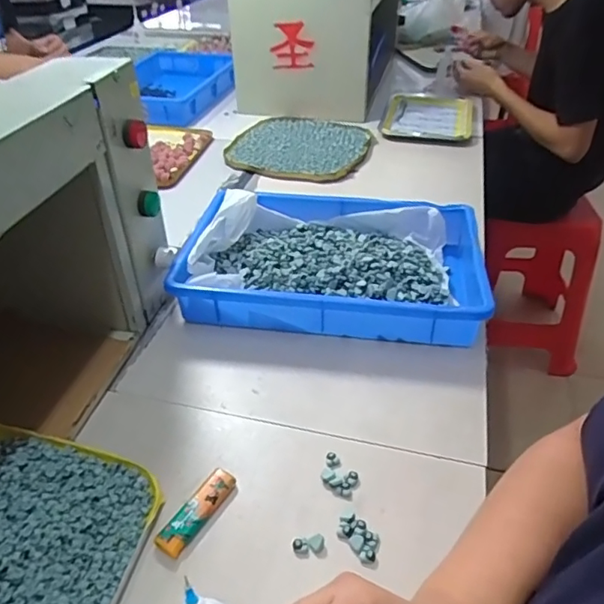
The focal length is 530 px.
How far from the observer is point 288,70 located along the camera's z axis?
1185mm

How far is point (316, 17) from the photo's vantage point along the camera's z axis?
1.092m

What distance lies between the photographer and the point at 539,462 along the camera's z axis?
0.386 meters

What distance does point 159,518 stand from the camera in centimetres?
43.8

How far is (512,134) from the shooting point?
1386 mm

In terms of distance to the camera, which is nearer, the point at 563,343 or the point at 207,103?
the point at 207,103

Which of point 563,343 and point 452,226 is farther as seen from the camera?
point 563,343

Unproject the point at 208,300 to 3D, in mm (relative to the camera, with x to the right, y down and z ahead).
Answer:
(-107, -1, 609)

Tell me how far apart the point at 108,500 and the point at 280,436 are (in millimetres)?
160

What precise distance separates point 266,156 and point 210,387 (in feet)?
1.937

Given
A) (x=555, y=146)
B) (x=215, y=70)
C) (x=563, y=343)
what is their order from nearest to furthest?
(x=555, y=146), (x=215, y=70), (x=563, y=343)

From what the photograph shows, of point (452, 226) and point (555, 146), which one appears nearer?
point (452, 226)

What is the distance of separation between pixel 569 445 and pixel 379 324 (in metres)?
0.243

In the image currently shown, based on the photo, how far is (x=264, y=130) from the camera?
112.5cm

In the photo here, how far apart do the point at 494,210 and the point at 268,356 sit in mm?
1078

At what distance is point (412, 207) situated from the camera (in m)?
0.739

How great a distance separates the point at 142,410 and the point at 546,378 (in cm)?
151.8

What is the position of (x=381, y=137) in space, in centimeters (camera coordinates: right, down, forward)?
(16.4, -34.0, 110.1)

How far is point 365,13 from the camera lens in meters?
1.056

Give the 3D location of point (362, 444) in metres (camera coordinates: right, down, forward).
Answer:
(0.057, 0.135, 0.505)

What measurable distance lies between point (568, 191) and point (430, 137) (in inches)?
22.20

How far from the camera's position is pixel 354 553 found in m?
0.419

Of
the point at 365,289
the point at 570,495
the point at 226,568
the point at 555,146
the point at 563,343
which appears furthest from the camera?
the point at 563,343
